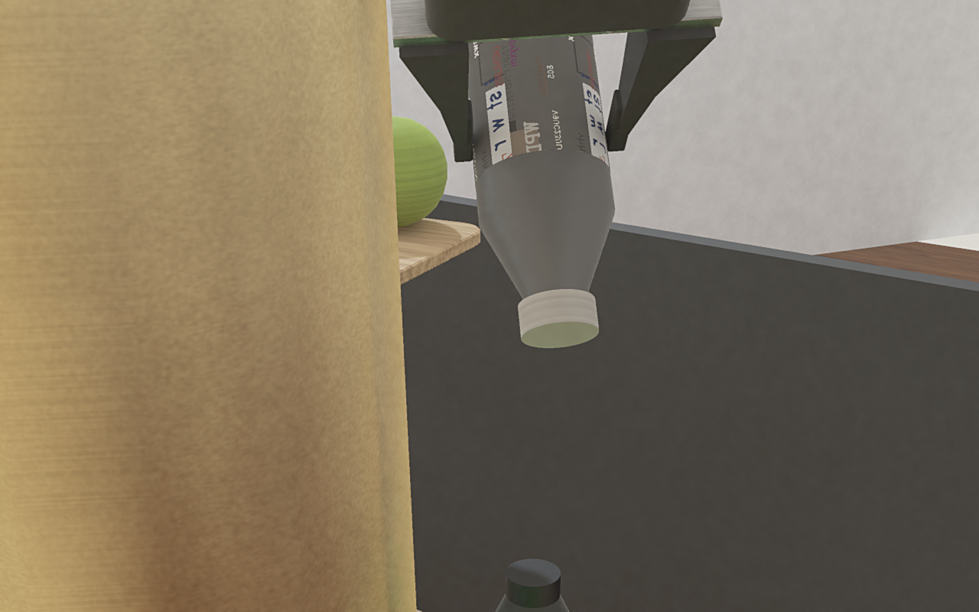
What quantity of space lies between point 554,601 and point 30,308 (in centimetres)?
54.9

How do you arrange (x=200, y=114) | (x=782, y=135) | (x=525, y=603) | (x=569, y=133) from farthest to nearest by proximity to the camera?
1. (x=782, y=135)
2. (x=525, y=603)
3. (x=569, y=133)
4. (x=200, y=114)

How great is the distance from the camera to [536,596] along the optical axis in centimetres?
66.3

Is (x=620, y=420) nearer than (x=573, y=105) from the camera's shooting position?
No

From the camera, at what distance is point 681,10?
1.301 feet

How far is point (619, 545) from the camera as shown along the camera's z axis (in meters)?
1.022

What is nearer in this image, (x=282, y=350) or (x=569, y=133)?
(x=282, y=350)

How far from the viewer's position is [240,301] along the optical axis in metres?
0.160

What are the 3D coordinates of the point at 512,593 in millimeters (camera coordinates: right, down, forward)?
(13, 155, 668)

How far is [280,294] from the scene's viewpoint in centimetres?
16.3

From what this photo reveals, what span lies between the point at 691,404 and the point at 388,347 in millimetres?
777

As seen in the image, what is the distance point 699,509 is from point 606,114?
3299 mm

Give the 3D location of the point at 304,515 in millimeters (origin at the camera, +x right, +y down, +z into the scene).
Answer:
(-26, 30, 177)

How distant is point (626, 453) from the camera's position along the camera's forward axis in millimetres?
994

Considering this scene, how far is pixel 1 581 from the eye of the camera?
0.169m

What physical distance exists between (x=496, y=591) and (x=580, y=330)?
69.5cm

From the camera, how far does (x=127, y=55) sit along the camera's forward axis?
143 mm
